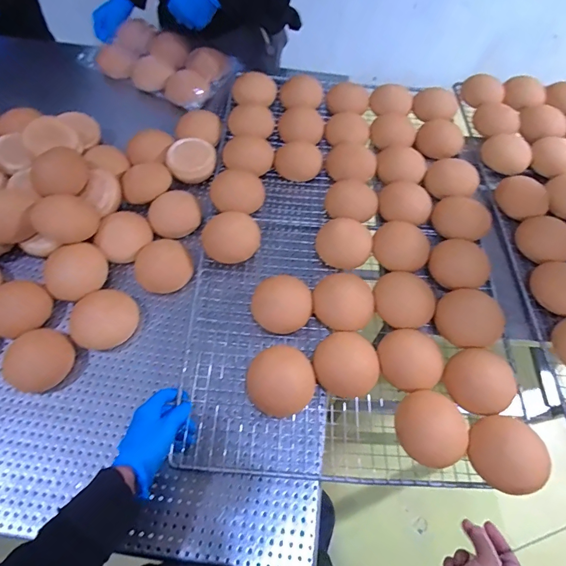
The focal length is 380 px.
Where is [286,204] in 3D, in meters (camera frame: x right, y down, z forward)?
(0.007, -0.160, 0.789)

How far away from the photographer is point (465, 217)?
2.431 ft

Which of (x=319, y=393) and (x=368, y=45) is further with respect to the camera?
(x=368, y=45)

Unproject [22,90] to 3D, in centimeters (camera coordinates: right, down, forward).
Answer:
(-58.8, -43.5, 86.7)

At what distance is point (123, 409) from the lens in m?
0.59

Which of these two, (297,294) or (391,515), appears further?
(391,515)

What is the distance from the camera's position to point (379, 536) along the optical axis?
1206 millimetres

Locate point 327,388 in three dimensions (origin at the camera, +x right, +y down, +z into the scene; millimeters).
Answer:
(69, 164, 599)

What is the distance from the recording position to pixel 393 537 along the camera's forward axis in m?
1.20

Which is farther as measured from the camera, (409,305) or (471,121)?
(471,121)

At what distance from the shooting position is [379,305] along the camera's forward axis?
0.65 m

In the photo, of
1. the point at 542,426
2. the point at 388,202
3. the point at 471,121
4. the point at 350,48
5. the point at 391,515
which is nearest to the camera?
the point at 388,202

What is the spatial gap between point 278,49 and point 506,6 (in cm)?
166.4

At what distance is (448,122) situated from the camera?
2.815 feet

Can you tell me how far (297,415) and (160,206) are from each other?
45.4 centimetres

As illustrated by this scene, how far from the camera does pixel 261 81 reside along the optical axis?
90.0 cm

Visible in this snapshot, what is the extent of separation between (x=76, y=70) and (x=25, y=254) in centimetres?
52.0

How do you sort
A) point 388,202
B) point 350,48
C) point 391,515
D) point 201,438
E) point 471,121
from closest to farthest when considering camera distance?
point 201,438 < point 388,202 < point 471,121 < point 391,515 < point 350,48

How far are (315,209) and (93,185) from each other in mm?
423

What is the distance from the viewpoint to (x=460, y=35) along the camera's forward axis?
2019mm

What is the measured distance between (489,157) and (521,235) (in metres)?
0.22

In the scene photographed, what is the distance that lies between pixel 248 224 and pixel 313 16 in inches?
60.85

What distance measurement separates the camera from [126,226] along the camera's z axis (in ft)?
2.28
